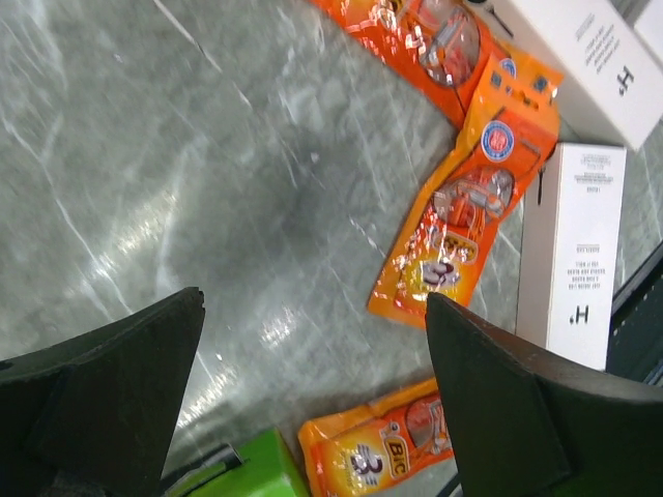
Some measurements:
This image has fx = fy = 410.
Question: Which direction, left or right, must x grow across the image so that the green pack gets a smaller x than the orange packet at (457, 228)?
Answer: right

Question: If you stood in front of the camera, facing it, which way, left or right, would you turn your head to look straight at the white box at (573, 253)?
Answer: left

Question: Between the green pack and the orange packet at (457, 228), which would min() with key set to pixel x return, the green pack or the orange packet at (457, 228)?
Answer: the green pack

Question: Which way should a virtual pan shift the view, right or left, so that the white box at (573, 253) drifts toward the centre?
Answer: right

